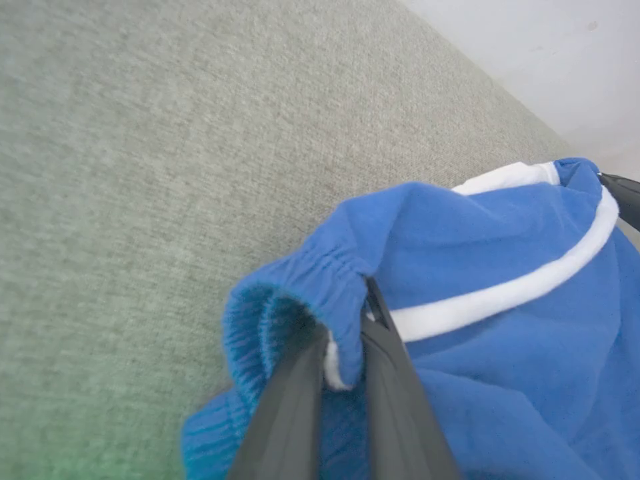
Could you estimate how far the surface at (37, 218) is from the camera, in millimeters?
81 millimeters.

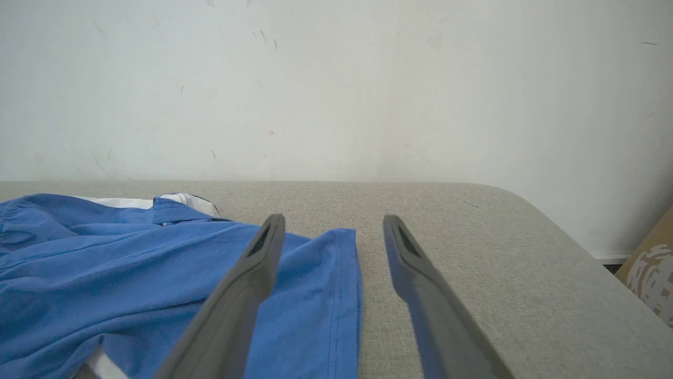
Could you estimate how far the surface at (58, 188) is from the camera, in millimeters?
394 millimeters.

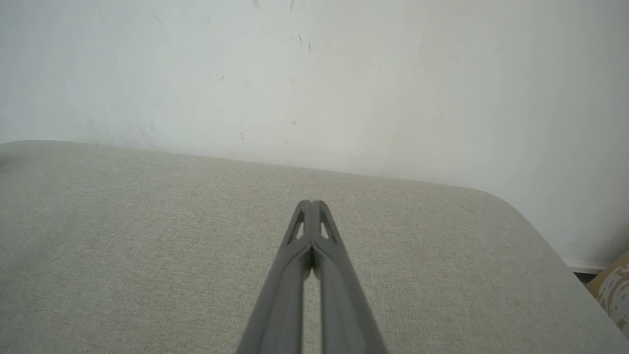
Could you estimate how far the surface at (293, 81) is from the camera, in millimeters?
487 millimeters.

